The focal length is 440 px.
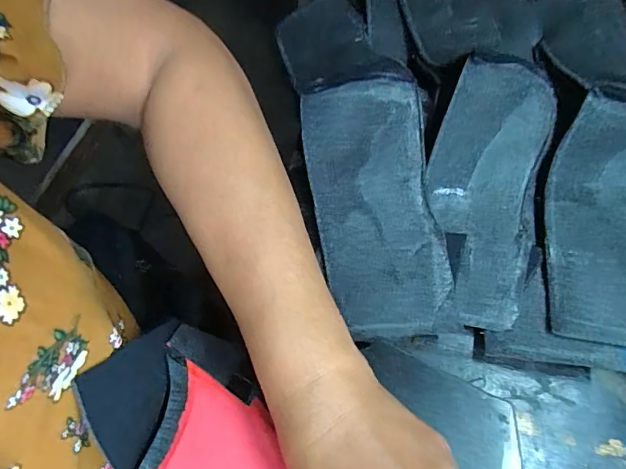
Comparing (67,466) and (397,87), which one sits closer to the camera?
(67,466)

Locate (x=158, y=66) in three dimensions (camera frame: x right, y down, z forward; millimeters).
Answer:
(-82, -89, 233)

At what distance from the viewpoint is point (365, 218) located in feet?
1.11

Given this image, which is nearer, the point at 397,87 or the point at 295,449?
the point at 295,449

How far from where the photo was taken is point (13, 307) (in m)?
0.18

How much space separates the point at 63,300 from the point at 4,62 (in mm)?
103

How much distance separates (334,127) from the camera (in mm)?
340

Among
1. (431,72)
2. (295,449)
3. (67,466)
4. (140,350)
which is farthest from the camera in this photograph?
(431,72)

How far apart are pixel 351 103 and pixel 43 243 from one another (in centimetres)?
23.0

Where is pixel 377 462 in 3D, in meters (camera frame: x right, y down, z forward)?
(0.029, 0.102, 0.195)

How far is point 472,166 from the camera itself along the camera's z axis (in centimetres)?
34.1

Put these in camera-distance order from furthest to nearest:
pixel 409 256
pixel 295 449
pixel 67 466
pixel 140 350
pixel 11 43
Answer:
pixel 409 256 > pixel 140 350 > pixel 67 466 > pixel 295 449 > pixel 11 43

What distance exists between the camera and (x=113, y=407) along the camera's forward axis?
0.785ft

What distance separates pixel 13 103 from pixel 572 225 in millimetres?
363

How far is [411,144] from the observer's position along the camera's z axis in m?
0.34

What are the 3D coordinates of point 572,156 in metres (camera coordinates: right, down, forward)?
(0.206, -0.062, 0.348)

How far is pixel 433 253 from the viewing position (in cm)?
32.2

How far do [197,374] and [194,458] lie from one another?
0.157 feet

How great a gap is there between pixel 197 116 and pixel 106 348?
141 mm

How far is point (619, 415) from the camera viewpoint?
0.30 metres

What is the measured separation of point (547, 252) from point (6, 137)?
347mm

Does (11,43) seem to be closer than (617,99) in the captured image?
Yes

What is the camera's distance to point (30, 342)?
0.613 ft
